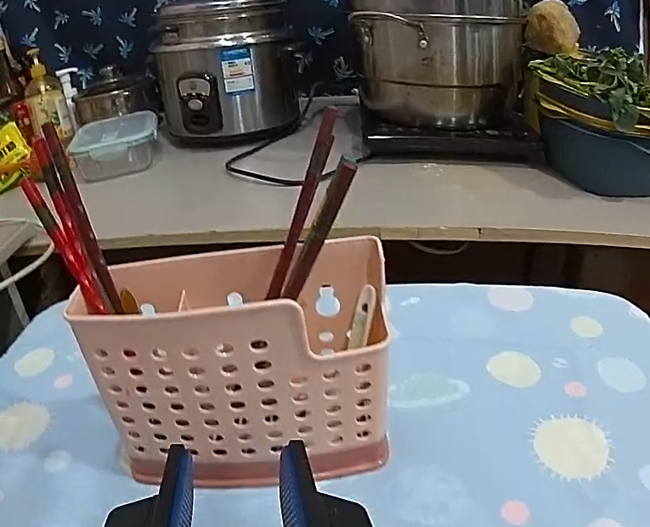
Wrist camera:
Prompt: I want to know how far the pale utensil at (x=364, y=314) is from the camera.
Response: About 0.341 metres.

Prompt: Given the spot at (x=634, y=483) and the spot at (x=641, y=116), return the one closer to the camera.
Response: The spot at (x=634, y=483).

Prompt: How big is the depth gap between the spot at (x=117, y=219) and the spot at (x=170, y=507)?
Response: About 0.573 metres.

